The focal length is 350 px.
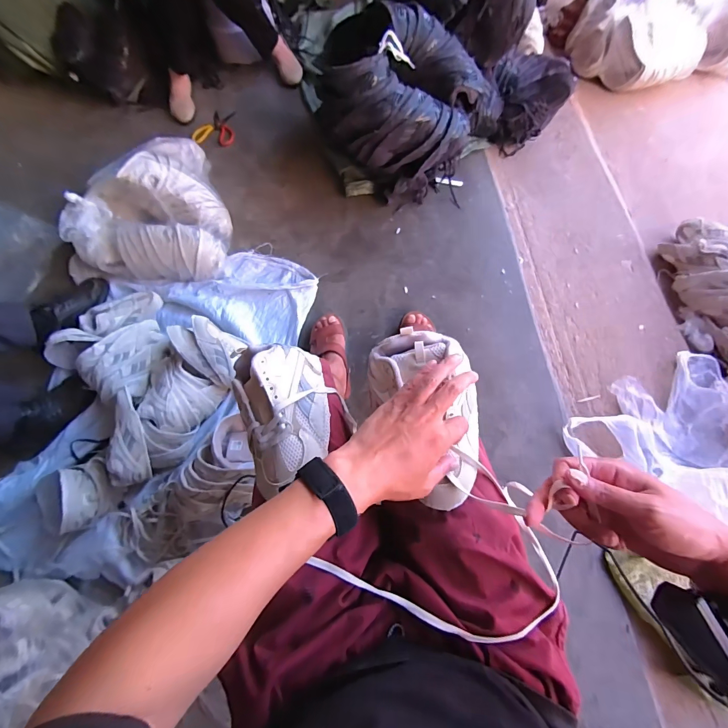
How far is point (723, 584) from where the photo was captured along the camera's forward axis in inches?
10.63

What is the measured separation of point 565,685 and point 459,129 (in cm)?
108.2

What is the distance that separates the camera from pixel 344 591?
0.392m

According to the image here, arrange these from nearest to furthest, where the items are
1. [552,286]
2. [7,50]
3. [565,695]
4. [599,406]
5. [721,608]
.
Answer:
[721,608]
[565,695]
[599,406]
[552,286]
[7,50]

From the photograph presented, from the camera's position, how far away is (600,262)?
3.334 ft

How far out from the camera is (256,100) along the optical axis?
49.32 inches

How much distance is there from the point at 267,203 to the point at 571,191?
3.185 ft

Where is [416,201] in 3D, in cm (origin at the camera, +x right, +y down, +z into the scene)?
(16.6, -51.4, 109.8)

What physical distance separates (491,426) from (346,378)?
38.2 centimetres

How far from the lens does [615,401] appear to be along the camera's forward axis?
2.872ft

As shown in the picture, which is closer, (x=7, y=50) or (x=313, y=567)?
(x=313, y=567)

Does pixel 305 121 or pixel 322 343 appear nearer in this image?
pixel 322 343

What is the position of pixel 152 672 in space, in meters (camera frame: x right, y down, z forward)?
(-0.125, 0.182, 0.205)

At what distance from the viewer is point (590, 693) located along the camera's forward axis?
2.222 ft

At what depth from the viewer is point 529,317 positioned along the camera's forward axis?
96.3 cm

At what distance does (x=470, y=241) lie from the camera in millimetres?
1054

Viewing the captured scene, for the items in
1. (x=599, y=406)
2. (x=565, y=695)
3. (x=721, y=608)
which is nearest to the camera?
(x=721, y=608)

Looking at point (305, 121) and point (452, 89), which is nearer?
point (452, 89)

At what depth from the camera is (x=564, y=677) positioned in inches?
14.35

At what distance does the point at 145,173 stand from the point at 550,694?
1.241 metres

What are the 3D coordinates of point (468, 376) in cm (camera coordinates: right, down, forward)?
(11.3, 1.4, 37.2)

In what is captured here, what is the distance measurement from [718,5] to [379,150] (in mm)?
1310
